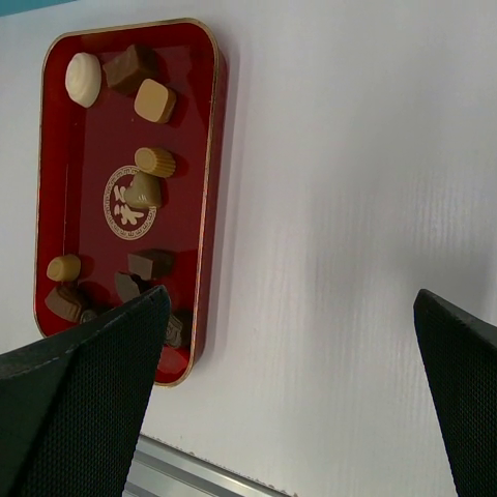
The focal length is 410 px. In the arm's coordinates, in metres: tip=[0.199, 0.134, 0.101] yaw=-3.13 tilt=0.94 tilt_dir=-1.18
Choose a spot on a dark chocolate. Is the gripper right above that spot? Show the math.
Dark chocolate: pixel (134, 66)
Going straight down, the gripper lands at: (364, 276)
Offset right in the picture ≈ -0.153 m
Offset up in the picture ≈ 0.136 m
Picture right, in the arm's axes = (cos(yaw), sin(yaw)) = (cos(-3.13), sin(-3.13)) = (-1.000, -0.012)
Picture up, in the arm's axes = (-sin(yaw), cos(yaw)) = (0.012, -1.000)
Move = offset right × picture right + offset up × picture up = -0.153 × (-1.000, -0.012) + 0.136 × (0.012, -1.000) = (0.155, -0.134) m
Goal = tip + move = (0.199, 0.134) + (0.155, -0.134) = (0.354, 0.000) m
Distance to move = √(0.155² + (-0.134)²) = 0.205 m
Lined up (within 0.02 m)? 0.205 ≥ 0.02, so no
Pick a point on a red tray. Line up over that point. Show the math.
Red tray: pixel (90, 144)
Going straight down, the gripper lands at: (364, 276)
Offset right in the picture ≈ -0.219 m
Offset up in the picture ≈ 0.094 m
Picture right, in the arm's axes = (cos(yaw), sin(yaw)) = (cos(-3.13), sin(-3.13)) = (-1.000, -0.012)
Picture up, in the arm's axes = (-sin(yaw), cos(yaw)) = (0.012, -1.000)
Move = offset right × picture right + offset up × picture up = -0.219 × (-1.000, -0.012) + 0.094 × (0.012, -1.000) = (0.220, -0.091) m
Goal = tip + move = (0.199, 0.134) + (0.220, -0.091) = (0.419, 0.043) m
Distance to move = √(0.220² + (-0.091)²) = 0.238 m
Lined up before moving (within 0.02 m)? 0.238 ≥ 0.02, so no
